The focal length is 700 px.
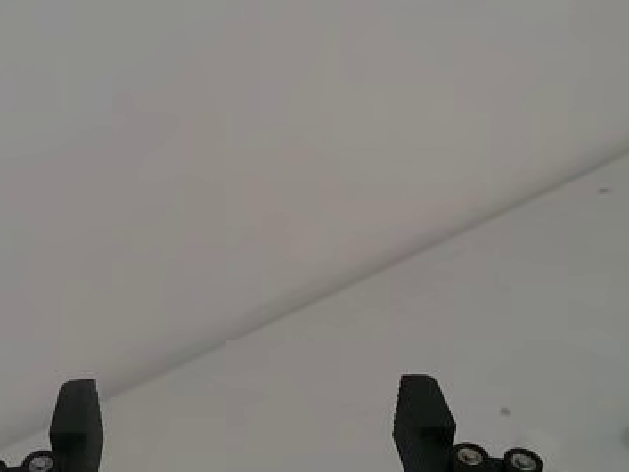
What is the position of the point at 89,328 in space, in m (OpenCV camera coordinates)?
(-0.118, 0.049, 0.357)

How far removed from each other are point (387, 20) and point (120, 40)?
16.7 cm

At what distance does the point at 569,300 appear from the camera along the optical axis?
1.327ft

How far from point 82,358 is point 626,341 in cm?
27.9

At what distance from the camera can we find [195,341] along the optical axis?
15.58 inches

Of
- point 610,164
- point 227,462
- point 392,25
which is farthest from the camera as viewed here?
point 610,164

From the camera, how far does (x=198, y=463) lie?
0.291m

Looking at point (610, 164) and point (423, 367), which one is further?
point (610, 164)

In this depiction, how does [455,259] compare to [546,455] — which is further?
[455,259]

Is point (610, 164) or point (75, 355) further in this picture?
point (610, 164)

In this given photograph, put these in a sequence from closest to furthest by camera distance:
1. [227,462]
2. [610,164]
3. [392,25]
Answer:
[227,462]
[392,25]
[610,164]

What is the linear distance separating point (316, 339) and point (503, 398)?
100 mm

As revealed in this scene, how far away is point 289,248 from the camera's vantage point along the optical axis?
16.84 inches

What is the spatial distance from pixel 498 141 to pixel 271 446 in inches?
11.94

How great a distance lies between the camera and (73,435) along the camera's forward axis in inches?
5.15

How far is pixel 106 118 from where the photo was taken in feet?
1.088

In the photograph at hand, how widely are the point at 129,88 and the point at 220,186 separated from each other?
0.076 meters

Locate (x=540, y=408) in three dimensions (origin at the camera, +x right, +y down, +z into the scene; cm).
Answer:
(10.1, 7.8, 32.2)

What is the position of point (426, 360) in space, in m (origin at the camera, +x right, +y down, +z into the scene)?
(0.055, 0.063, 0.356)

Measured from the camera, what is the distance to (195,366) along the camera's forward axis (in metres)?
0.363

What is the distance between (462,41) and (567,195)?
14.3cm

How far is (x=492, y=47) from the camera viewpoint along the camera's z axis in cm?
48.7

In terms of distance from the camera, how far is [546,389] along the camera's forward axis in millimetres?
334
